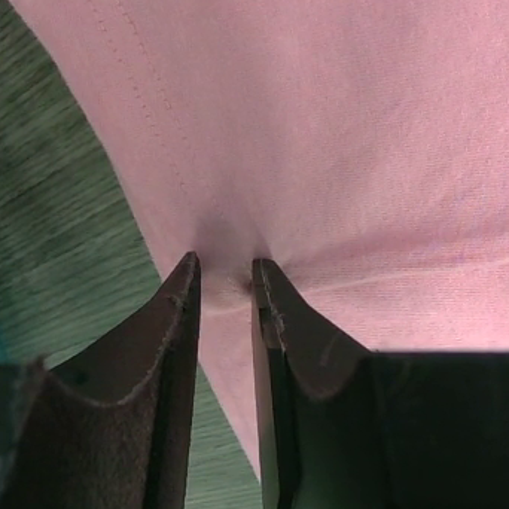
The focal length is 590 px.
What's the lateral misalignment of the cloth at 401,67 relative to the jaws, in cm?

Estimate: 3.7 centimeters to the right.

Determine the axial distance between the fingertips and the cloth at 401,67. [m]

Approx. 0.017 meters.

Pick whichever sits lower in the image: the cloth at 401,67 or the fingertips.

The fingertips are lower in the image.

